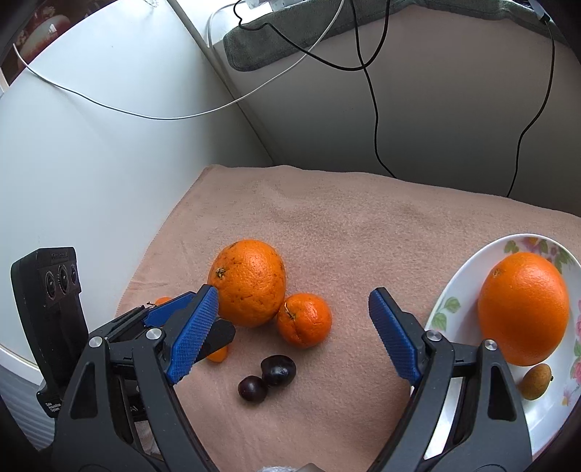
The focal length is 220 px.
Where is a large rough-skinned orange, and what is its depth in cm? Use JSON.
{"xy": [249, 277], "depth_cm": 14.9}
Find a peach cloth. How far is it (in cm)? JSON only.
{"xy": [348, 235], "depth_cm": 19.4}
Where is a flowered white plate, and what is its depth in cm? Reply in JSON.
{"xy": [452, 317], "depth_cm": 10.6}
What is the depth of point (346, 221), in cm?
20.1
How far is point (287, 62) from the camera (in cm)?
27.1
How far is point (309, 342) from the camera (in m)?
0.141
